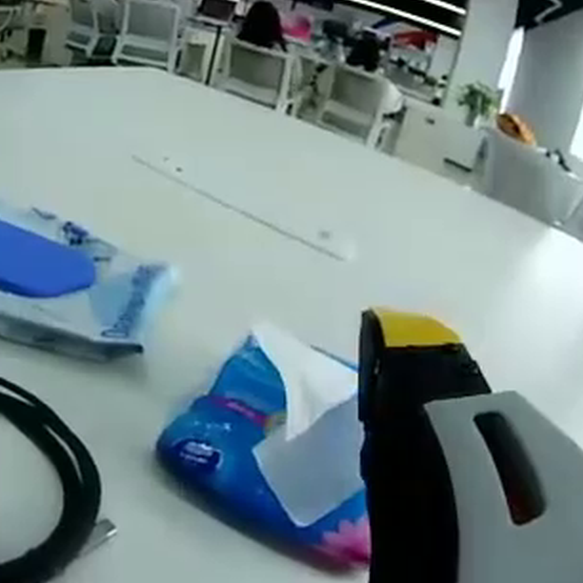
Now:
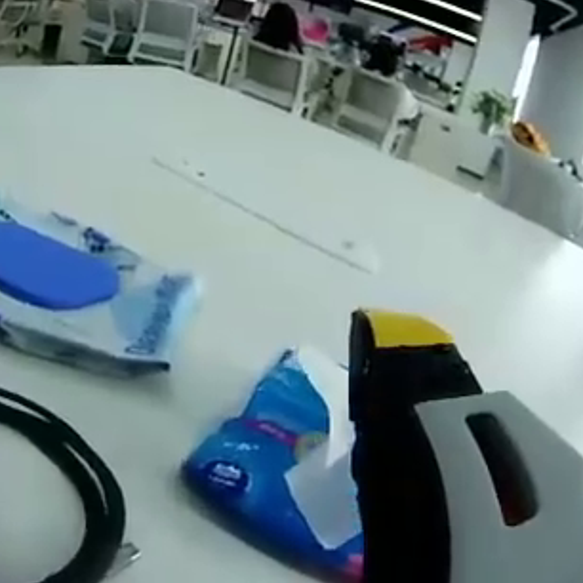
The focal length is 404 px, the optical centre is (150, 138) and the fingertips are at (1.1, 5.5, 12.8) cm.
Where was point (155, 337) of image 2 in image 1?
[129, 322]
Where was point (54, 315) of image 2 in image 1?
[32, 302]
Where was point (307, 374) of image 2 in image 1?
[265, 351]
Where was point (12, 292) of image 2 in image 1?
out of view
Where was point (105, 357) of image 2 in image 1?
[82, 341]
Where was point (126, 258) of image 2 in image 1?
[102, 250]
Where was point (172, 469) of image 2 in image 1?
[147, 449]
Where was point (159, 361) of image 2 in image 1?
[133, 343]
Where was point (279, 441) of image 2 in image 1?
[248, 419]
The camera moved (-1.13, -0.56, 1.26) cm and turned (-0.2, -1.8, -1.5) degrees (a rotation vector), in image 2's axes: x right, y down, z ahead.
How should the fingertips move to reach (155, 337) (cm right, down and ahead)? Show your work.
Same point in image 1: (129, 322)
Lens distortion: too large to triangulate
Estimated depth ≈ 21.7 cm
Right of the camera ≈ 0.3 cm
Down from the camera ≈ 11.7 cm
Offset = (right, down, depth) - fingertips = (0.3, 11.7, 21.7) - (1.1, 5.5, 12.8) = (-0.8, 6.2, 8.9) cm
If I closed now, would that point be between the fingertips? no
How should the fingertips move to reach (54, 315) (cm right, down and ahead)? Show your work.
Same point in image 1: (32, 302)
Lens distortion: large, but it has little effect on this depth
Without the rotation = (32, 302) rotated by (0.2, 1.8, 1.5) degrees = (42, 296)
Parallax in y = 296 - 315 = -19 px
Pixels from centre = 296 - 138 = 158 px
Depth = (focal length * move down - pixels from centre * move ahead) / parallax = (404 * (-0.56) - 158 * 1.26) / (-19) = (-226.24 - 199.08) / (-19) = -425.32 / (-19) = 22.4 cm
Right of the camera ≈ -5.8 cm
Down from the camera ≈ 10.8 cm
Offset = (right, down, depth) - fingertips = (-5.8, 10.8, 22.4) - (1.1, 5.5, 12.8) = (-6.9, 5.3, 9.6) cm
If I closed now, would that point be between the fingertips? no
